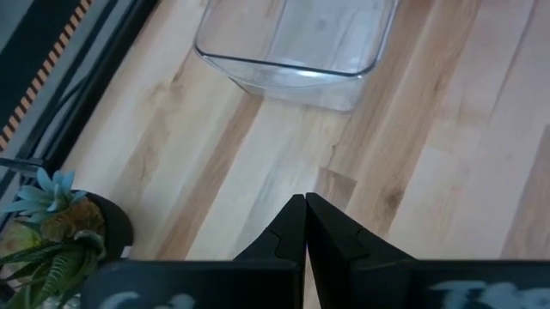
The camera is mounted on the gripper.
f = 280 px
The direct distance between point (229, 143) and the basket @ (292, 43) works out to 5.6 inches.
Comparing point (39, 289) and the basket @ (292, 43), the smaller distance from the camera belongs to point (39, 289).
The depth of point (125, 237) is 11.8 inches.
From where the picture was taken, point (143, 102) is about 14.4 inches away.
